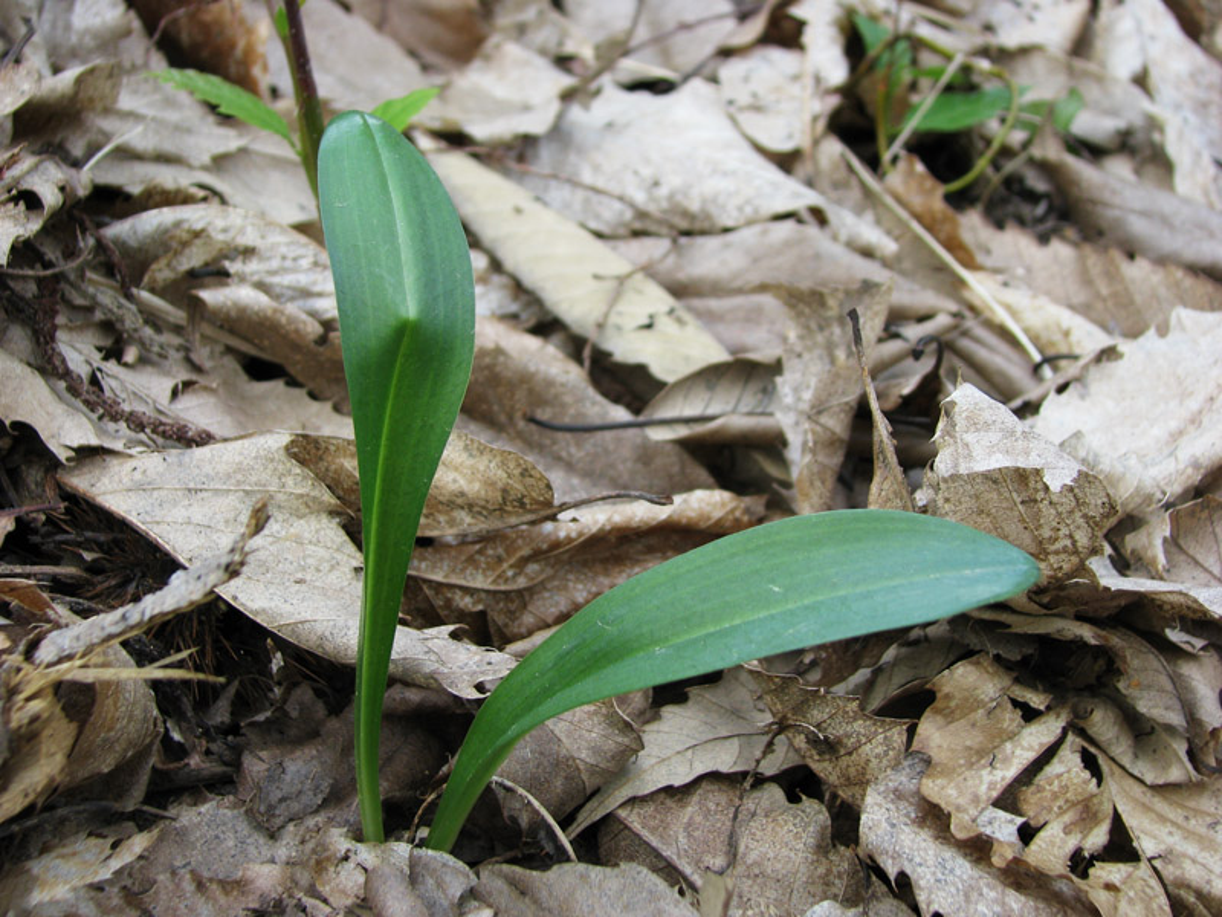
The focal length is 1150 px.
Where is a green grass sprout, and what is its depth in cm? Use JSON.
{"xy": [391, 369], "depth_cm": 17.0}
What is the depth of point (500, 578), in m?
0.230
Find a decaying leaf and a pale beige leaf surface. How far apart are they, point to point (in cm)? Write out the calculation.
Decaying leaf: at (697, 745), depth ≈ 21.3 cm
Pale beige leaf surface: at (281, 557), depth ≈ 20.8 cm
Difference across the image ≈ 8.3 cm
Depth difference = 21.3 - 20.8 = 0.5 cm
Total distance = sqrt(difference across the image^2 + depth difference^2) = sqrt(8.3^2 + 0.5^2) = 8.3 cm
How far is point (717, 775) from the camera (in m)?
0.211
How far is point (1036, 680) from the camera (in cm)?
21.4
